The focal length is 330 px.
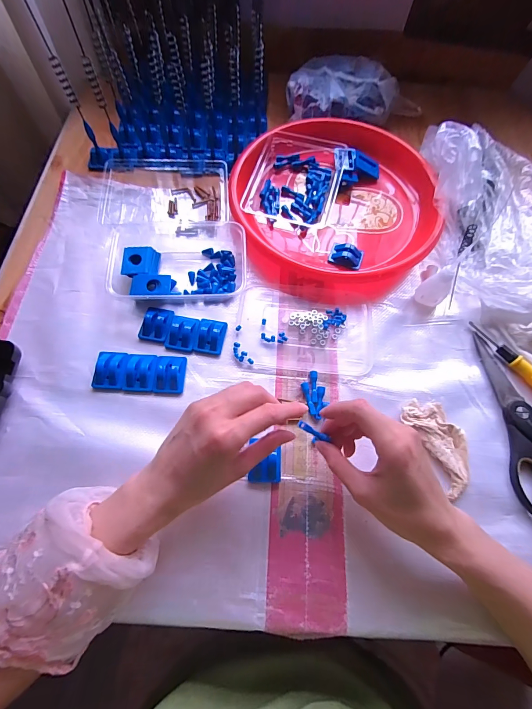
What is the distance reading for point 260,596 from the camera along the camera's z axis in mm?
303

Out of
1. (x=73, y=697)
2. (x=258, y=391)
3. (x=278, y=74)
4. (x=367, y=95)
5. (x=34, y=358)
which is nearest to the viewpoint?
(x=258, y=391)

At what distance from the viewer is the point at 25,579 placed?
231 mm

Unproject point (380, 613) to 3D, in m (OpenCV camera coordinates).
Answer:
(0.106, 0.240, 0.305)

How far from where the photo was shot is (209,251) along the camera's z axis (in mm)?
457

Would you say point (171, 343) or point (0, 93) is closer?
point (171, 343)

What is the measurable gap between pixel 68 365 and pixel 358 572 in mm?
379

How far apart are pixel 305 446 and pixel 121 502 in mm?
185

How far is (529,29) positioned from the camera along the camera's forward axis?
558mm

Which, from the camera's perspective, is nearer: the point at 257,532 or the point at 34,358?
the point at 257,532

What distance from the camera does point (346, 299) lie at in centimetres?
43.5

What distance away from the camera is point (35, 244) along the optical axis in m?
0.456

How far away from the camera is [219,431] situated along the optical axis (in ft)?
0.818

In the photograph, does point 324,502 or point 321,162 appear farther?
point 321,162

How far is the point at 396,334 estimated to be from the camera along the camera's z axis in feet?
1.368

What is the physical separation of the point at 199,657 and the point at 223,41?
830 mm

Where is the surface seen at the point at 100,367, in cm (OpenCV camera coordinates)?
(-18.7, 1.5, 37.2)

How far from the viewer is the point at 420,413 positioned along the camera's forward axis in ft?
1.219

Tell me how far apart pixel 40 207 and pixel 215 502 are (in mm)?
485

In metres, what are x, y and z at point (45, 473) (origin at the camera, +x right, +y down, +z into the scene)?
(-0.222, 0.120, 0.331)

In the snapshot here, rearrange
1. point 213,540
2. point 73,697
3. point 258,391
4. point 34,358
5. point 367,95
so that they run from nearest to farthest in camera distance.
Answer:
point 258,391
point 213,540
point 34,358
point 73,697
point 367,95

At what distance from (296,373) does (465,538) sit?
21.8 centimetres

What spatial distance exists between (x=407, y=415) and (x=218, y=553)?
24.3 cm
